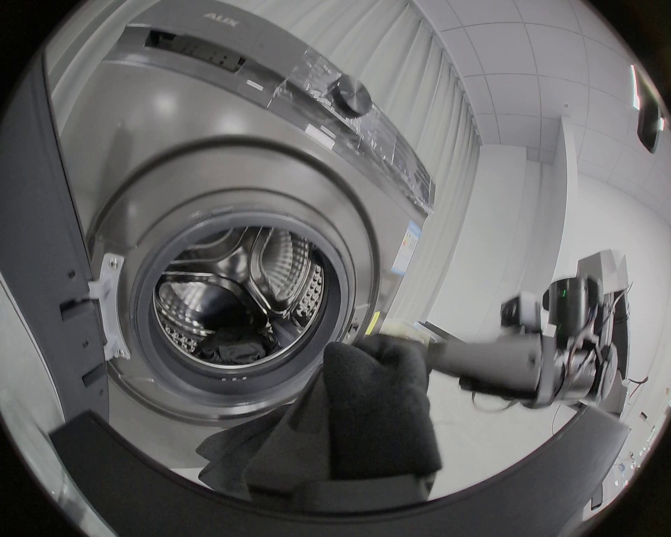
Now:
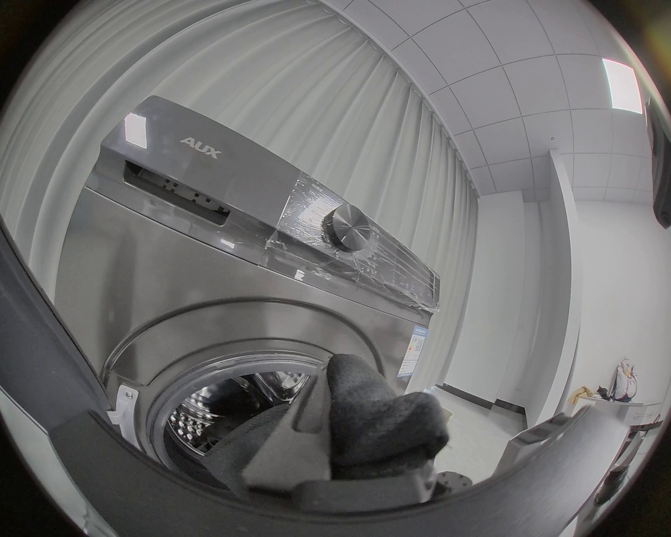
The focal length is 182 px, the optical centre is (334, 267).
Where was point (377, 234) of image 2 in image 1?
[378, 114]
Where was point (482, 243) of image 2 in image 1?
[478, 190]
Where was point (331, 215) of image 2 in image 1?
[337, 82]
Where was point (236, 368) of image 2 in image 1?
[233, 217]
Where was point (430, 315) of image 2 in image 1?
[424, 215]
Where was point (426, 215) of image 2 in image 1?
[425, 148]
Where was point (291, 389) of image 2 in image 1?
[285, 301]
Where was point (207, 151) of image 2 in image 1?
[226, 21]
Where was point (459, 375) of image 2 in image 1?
[442, 311]
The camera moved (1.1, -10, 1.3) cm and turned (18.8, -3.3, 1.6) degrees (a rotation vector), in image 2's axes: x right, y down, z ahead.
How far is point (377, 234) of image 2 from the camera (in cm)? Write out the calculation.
Same point in image 1: (378, 114)
Lens distortion: too large to triangulate
Depth ≈ 26.5 cm
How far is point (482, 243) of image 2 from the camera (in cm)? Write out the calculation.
Same point in image 1: (478, 190)
Lens distortion: too large to triangulate
Depth ≈ 211.9 cm
